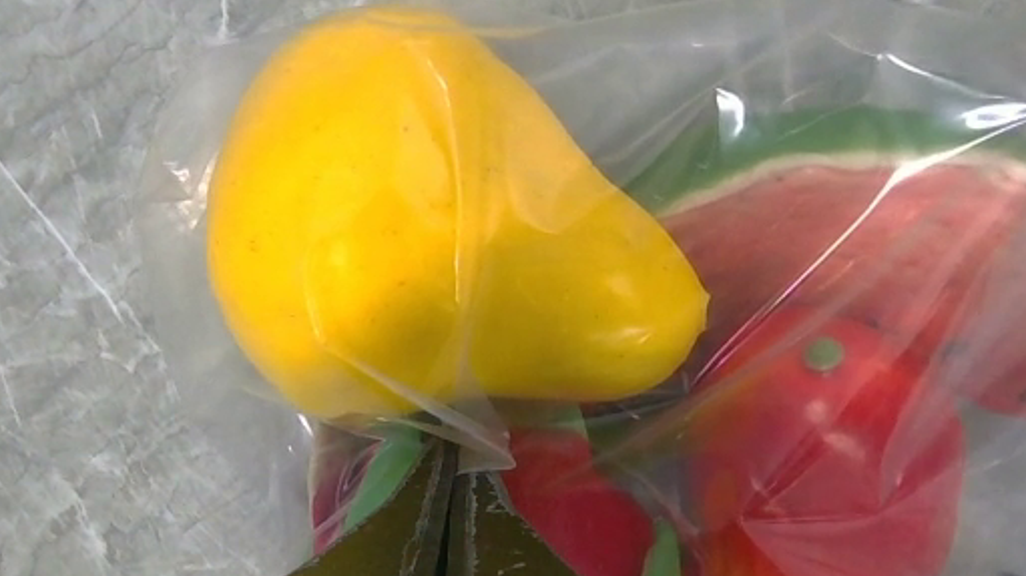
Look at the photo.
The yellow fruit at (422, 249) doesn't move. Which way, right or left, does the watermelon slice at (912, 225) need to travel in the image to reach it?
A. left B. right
A
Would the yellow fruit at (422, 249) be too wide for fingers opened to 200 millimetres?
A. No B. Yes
A
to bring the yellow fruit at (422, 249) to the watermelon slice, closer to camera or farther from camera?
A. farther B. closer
A
